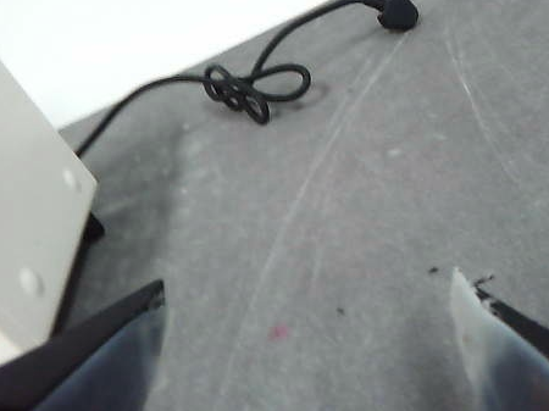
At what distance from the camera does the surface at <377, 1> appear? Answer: 0.523 m
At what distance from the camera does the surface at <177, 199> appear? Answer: 0.464 m
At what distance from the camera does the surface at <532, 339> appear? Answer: 0.097 m
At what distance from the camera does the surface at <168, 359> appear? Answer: 0.320 m
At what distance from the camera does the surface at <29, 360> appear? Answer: 0.091 m
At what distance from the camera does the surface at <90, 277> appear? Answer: 0.426 m
